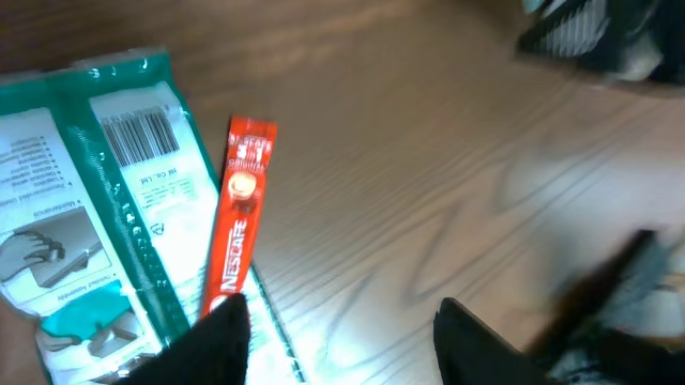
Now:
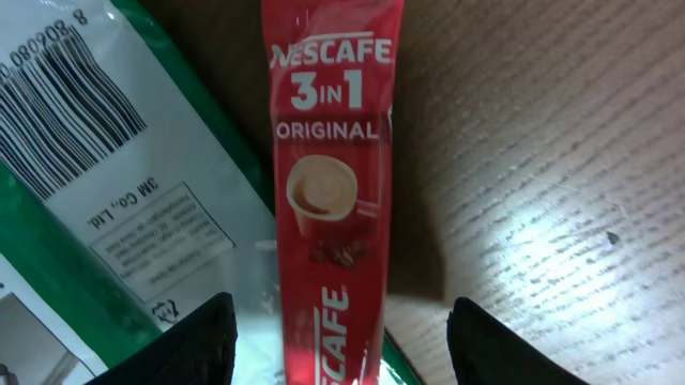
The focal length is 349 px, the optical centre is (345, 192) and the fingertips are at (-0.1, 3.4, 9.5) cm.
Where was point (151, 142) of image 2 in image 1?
[180, 155]
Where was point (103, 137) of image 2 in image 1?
[160, 149]
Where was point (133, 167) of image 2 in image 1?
[169, 162]
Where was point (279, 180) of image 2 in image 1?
[226, 179]
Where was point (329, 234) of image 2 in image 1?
[241, 201]
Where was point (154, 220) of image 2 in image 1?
[170, 185]
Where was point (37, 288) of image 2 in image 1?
[96, 204]
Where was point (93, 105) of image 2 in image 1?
[162, 137]
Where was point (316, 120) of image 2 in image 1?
[244, 160]
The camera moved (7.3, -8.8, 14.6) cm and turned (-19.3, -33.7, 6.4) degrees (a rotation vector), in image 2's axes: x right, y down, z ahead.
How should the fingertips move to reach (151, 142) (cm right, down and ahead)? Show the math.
Match in image 1: (180, 155)
Lens distortion: small
Without the rotation = (180, 155) rotated by (19.3, 33.7, -6.4) degrees = (384, 41)
Shift in x = 384 - 151 = 233 px
Pixels from centre = 384 - 345 = 39 px
Depth = (focal length * move right - pixels from centre * move ahead) / shift = (349 * 7.3 - 39 * 14.6) / 233 = (2547.7 - 569.4) / 233 = 1978.3 / 233 = 8.5 cm
Right of the camera = (x - centre x) * depth / focal length = (151 - 345) * 8.5 / 349 = -4.7 cm
Down from the camera = (y - centre y) * depth / focal length = (142 - 192) * 8.5 / 349 = -1.2 cm
Offset = (right, down, depth) - fingertips = (-4.7, -1.2, 8.5) - (-0.1, 3.4, 9.5) = (-4.6, -4.6, -1.0) cm
Between the fingers? no
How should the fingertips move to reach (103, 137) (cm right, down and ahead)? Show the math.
Match in image 1: (160, 149)
Lens distortion: small
Without the rotation = (160, 149) rotated by (19.3, 33.7, -6.4) degrees = (366, 40)
Shift in x = 366 - 103 = 263 px
Pixels from centre = 366 - 345 = 21 px
Depth = (focal length * move right - pixels from centre * move ahead) / shift = (349 * 7.3 - 21 * 14.6) / 263 = (2547.7 - 306.6) / 263 = 2241.1 / 263 = 8.5 cm
Right of the camera = (x - centre x) * depth / focal length = (103 - 345) * 8.5 / 349 = -5.9 cm
Down from the camera = (y - centre y) * depth / focal length = (137 - 192) * 8.5 / 349 = -1.3 cm
Offset = (right, down, depth) - fingertips = (-5.9, -1.3, 8.5) - (-0.1, 3.4, 9.5) = (-5.8, -4.7, -1.0) cm
Between the fingers? no
